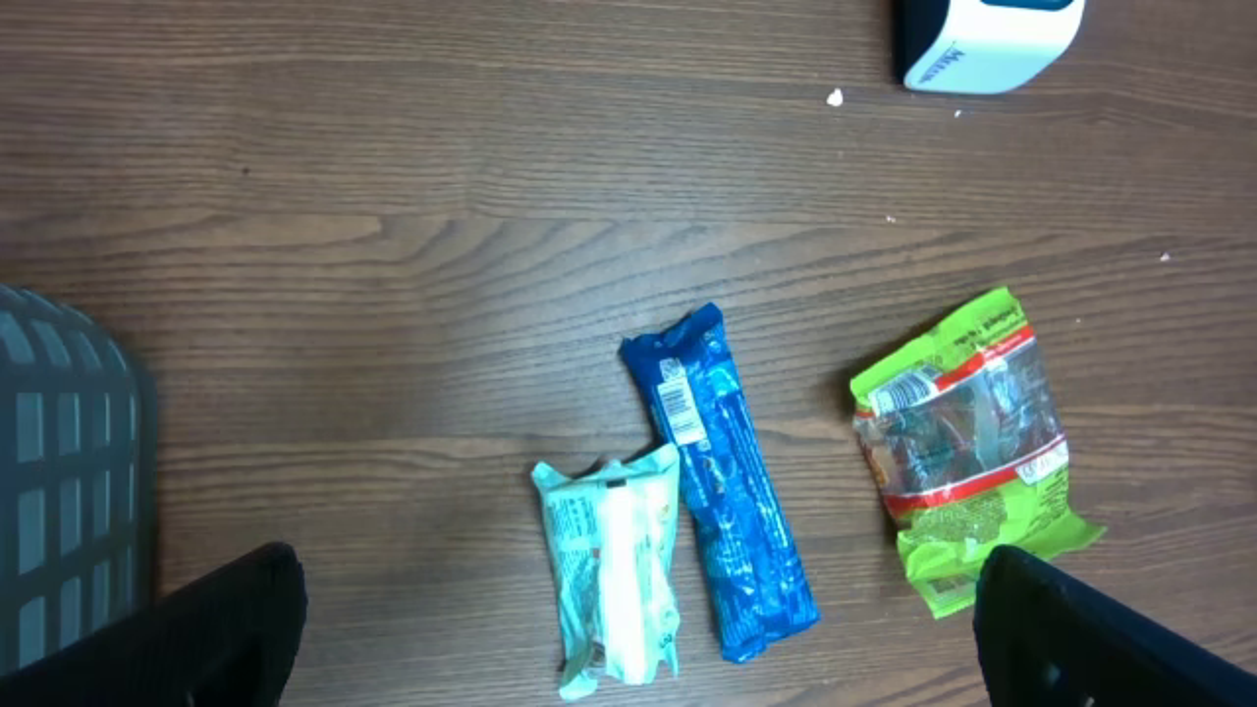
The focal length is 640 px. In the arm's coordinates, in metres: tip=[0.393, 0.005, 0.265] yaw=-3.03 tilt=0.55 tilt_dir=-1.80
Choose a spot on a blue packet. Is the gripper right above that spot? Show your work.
Blue packet: pixel (678, 360)
Where the gripper would land: (532, 444)
Offset right in the image ≈ 0.078 m
Offset up in the image ≈ 0.048 m
Image right, in the arm's axes = (cos(yaw), sin(yaw)) = (cos(-3.03), sin(-3.03)) = (-0.994, -0.111)
Image up, in the arm's axes = (-sin(yaw), cos(yaw)) = (0.111, -0.994)
Move = offset right · image right + offset up · image up = 0.078 · (-0.994, -0.111) + 0.048 · (0.111, -0.994) = (-0.072, -0.056) m
Goal = tip + move = (0.393, 0.005) + (-0.072, -0.056) = (0.321, -0.051) m
Length of the move = √((-0.072)² + (-0.056)²) = 0.091 m
Lined up (within 0.02 m)? 0.091 ≥ 0.02, so no
